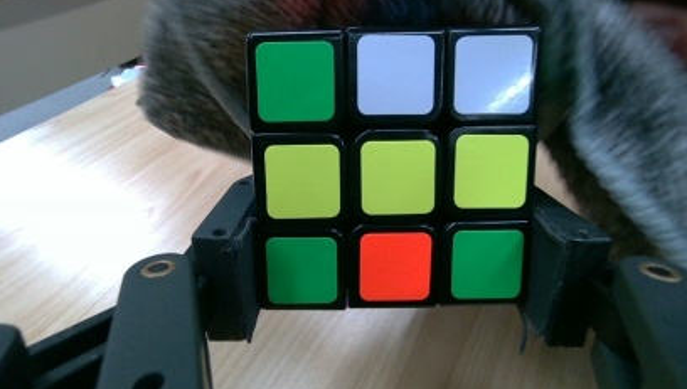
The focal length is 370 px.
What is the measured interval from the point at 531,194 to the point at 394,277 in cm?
3.6

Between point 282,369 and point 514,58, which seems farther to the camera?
point 282,369

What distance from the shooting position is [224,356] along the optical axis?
181 mm

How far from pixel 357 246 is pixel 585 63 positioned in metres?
0.08

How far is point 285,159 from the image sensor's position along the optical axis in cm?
8.3

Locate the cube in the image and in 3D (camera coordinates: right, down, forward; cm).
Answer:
(394, 167), at (1.2, -0.6, 8.2)

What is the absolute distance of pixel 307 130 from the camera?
0.267 ft

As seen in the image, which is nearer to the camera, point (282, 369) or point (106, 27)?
point (282, 369)

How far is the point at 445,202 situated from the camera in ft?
0.28

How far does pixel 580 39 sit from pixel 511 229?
5.7 cm

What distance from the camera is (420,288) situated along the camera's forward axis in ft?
0.28

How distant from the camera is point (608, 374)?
6.5 centimetres

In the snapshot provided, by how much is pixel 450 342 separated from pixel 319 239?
0.12m

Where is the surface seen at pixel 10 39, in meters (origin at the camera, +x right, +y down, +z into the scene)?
(-1.039, -0.485, 1.136)

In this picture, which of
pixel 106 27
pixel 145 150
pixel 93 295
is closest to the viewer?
pixel 93 295

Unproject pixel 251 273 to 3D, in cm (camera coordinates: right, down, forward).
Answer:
(-2.1, 1.8, 8.4)

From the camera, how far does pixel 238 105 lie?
0.381 ft

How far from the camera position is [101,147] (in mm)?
348
